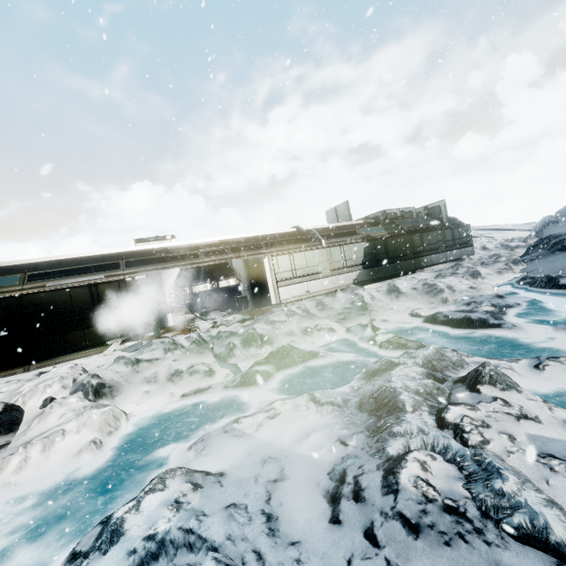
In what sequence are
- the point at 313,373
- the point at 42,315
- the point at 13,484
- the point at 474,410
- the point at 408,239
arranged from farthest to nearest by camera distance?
the point at 408,239, the point at 42,315, the point at 313,373, the point at 13,484, the point at 474,410

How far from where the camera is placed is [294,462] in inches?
161

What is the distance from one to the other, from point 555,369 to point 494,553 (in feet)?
14.6

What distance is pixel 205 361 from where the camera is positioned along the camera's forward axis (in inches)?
359

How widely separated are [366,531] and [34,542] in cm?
461

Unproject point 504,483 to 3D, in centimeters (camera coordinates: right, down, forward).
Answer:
(216, 195, 276)

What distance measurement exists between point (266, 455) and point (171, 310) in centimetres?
986

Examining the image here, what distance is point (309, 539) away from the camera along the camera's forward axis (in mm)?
2883

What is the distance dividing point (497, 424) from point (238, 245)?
1389cm

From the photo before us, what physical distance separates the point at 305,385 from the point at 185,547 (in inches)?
191

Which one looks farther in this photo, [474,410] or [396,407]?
[396,407]

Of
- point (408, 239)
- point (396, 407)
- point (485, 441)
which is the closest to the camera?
point (485, 441)

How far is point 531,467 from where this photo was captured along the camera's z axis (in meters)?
3.05

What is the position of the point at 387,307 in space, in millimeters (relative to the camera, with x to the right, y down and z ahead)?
(4629, 1074, 12500)

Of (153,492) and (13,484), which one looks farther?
(13,484)

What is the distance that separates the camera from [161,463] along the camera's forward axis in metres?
5.00

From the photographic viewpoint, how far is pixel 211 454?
478 centimetres

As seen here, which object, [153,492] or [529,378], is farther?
[529,378]

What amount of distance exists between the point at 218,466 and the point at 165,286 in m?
9.74

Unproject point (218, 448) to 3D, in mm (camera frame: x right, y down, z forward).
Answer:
(-1102, 2850, 4863)

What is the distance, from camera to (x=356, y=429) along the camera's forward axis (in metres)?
4.55

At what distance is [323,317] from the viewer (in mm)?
12984

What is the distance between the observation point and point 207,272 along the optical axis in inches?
917
